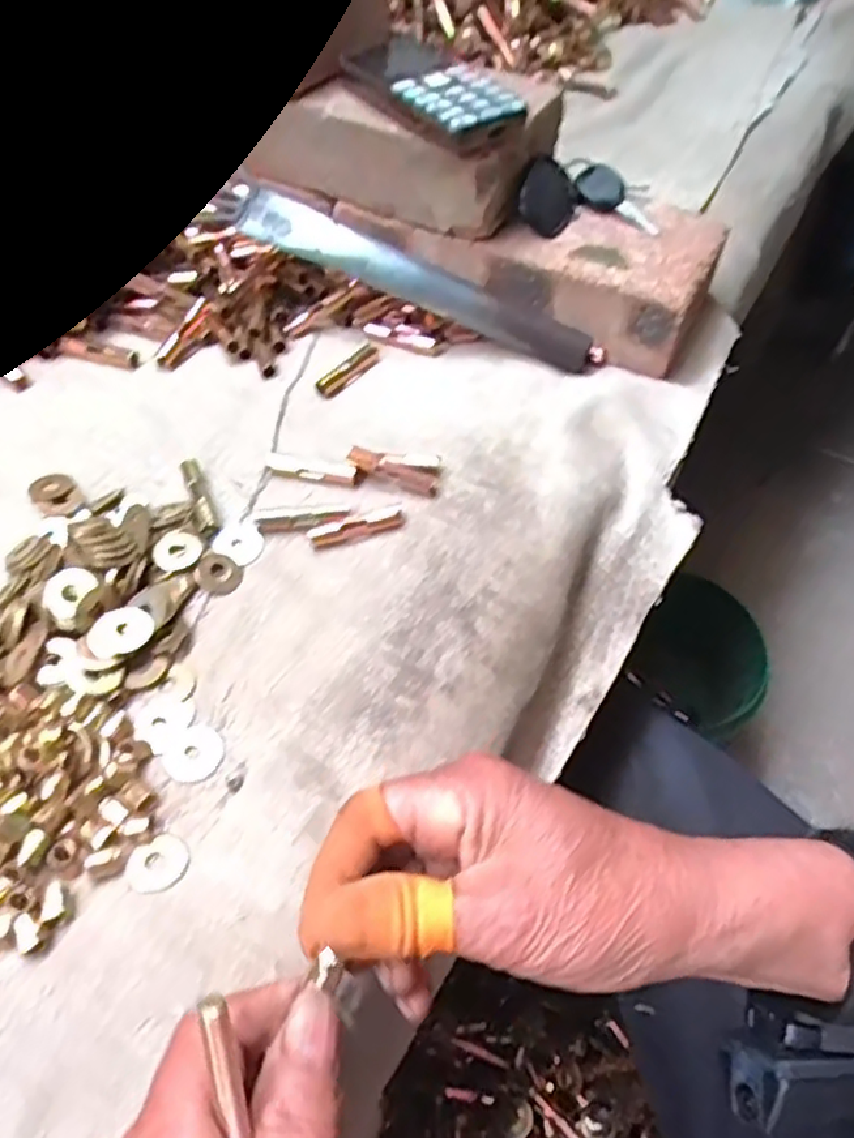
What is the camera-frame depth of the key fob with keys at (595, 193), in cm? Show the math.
Edge pixels: (518, 214), (642, 209)
Physical span across the line of sight ~ 7.5 cm
Apparent span = sqrt((642 - 518)**2 + (214 - 209)**2) = 124 px
Focal length ~ 780 px
Depth = focal length * physical span / apparent span = 780 * 7.5 / 124 = 47.2 cm
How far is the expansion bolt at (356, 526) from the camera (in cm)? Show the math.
Edge pixels: (310, 542), (404, 514)
Physical span across the line of sight ~ 4.8 cm
Apparent span = sqrt((404 - 310)**2 + (542 - 514)**2) = 98 px
Depth = focal length * physical span / apparent span = 780 * 4.8 / 98 = 38.2 cm
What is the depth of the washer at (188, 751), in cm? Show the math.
Edge pixels: (161, 754), (224, 754)
Physical span across the line of sight ~ 2.5 cm
Apparent span = 224 - 161 = 63 px
Depth = focal length * physical span / apparent span = 780 * 2.5 / 63 = 31.0 cm
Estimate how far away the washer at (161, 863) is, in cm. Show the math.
Edge pixels: (126, 864), (189, 864)
Physical span across the line of sight ~ 2.3 cm
Apparent span = 189 - 126 = 63 px
Depth = focal length * physical span / apparent span = 780 * 2.3 / 63 = 28.5 cm
